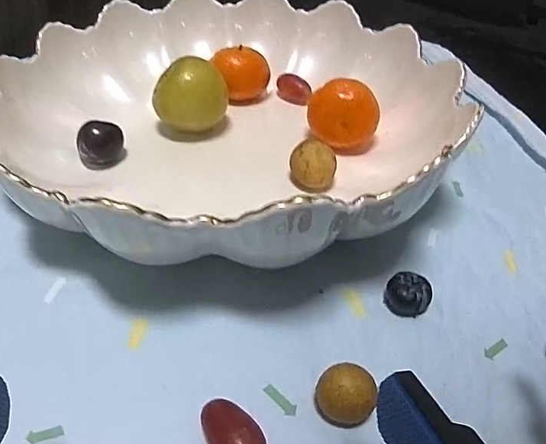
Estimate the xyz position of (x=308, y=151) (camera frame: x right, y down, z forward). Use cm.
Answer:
(1.9, -3.7, 25.0)

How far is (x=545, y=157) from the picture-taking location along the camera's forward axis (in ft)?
1.02

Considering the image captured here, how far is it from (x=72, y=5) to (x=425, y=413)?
0.65 metres

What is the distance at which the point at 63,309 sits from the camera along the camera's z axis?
0.632ft

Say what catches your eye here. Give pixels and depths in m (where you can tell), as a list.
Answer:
- blueberry (408, 292): 0.203 m
- white scalloped bowl (219, 220)
- red grape tomato (233, 439): 0.144 m
- tan longan (345, 394): 0.156 m

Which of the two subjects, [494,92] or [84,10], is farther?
[84,10]

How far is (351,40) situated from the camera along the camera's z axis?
333mm

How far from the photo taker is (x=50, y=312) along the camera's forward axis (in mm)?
190

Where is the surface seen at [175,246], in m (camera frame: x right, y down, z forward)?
(-0.035, 0.009, 0.167)

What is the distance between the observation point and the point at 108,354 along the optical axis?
178mm

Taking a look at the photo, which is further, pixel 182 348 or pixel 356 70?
pixel 356 70

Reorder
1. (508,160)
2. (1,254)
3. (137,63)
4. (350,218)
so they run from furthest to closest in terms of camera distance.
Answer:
1. (137,63)
2. (508,160)
3. (1,254)
4. (350,218)

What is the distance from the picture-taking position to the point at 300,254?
0.590 feet

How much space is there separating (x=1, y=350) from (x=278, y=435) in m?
0.12

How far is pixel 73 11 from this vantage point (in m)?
0.56

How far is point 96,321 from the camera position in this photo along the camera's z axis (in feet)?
0.62

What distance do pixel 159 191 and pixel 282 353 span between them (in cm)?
11.5

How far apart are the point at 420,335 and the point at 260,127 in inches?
6.81
